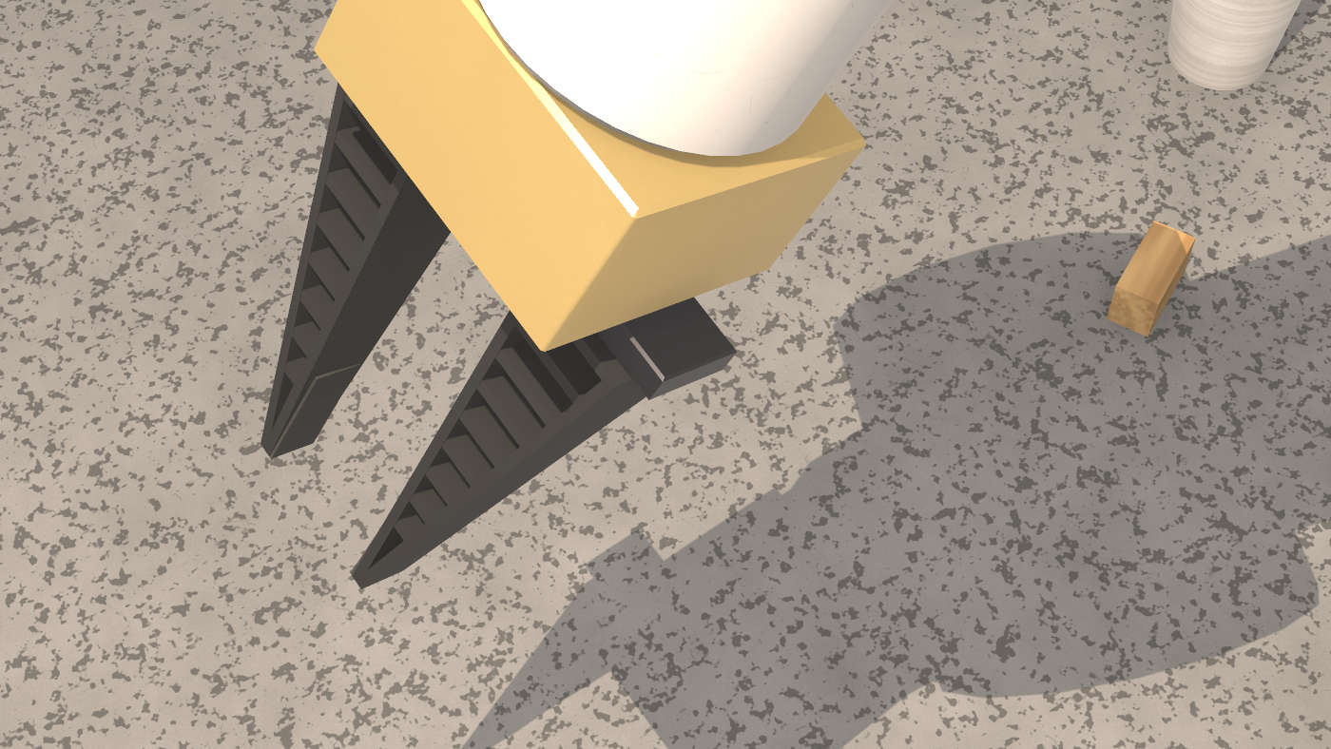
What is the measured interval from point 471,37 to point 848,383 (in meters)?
0.55

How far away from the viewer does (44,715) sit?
761 mm

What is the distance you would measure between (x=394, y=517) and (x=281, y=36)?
61.3 cm

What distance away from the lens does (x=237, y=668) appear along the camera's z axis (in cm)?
77.0

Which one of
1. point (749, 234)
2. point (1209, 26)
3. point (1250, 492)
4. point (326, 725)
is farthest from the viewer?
point (1209, 26)

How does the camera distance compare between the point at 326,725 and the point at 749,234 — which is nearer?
the point at 749,234

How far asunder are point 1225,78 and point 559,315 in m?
0.68

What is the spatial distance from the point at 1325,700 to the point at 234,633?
1.363 feet

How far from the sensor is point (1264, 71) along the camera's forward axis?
36.62 inches

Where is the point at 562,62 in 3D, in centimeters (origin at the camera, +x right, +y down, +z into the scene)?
(-1.5, -4.5, 29.0)

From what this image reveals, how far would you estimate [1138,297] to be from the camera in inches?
32.82

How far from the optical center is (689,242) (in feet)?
1.03

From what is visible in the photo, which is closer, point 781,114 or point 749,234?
point 781,114

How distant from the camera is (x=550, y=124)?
0.30 meters

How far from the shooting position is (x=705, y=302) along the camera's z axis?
863 mm

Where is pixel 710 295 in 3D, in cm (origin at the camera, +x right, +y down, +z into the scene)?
(1.9, -3.4, 86.5)

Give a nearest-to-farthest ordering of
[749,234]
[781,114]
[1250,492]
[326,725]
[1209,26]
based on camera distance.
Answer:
[781,114] < [749,234] < [326,725] < [1250,492] < [1209,26]

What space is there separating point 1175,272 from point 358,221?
0.55m

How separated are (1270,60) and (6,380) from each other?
0.58 meters

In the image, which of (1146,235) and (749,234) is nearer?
(749,234)

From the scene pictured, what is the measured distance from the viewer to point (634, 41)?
283 mm

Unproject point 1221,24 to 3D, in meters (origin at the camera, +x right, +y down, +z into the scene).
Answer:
(0.245, -0.154, 0.887)

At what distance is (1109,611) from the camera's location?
77.8cm
